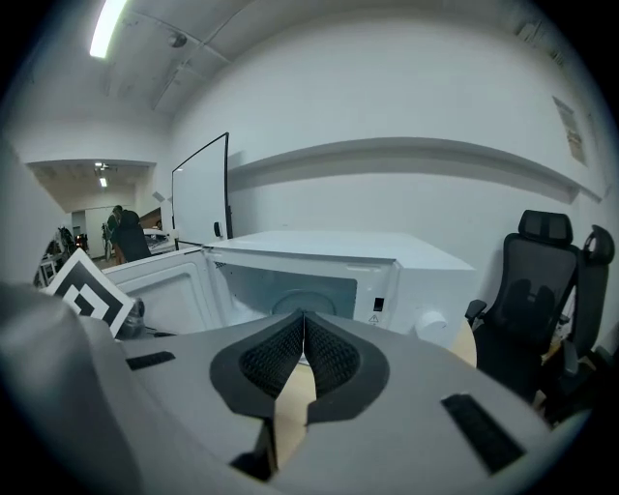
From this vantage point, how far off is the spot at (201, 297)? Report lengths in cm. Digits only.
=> 25.1
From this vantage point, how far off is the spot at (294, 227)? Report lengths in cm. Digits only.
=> 108.7
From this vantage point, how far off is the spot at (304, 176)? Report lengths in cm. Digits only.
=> 97.7
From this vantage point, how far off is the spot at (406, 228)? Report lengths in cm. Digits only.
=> 76.6
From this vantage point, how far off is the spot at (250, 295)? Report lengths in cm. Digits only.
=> 40.7
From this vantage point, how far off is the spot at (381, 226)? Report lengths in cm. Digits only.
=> 83.0
